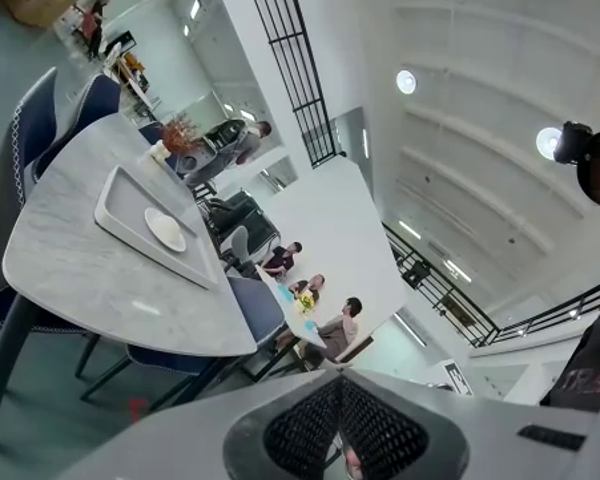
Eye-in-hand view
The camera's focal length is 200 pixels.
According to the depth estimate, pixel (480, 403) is four centimetres from the camera.
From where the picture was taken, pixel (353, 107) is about four hundred sixty-five centimetres away.
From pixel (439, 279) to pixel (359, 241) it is two hundred sixty-seven centimetres.
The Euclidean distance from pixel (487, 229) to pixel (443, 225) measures one hundred forty-six centimetres.
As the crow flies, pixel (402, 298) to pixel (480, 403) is three hundred twenty-four centimetres.
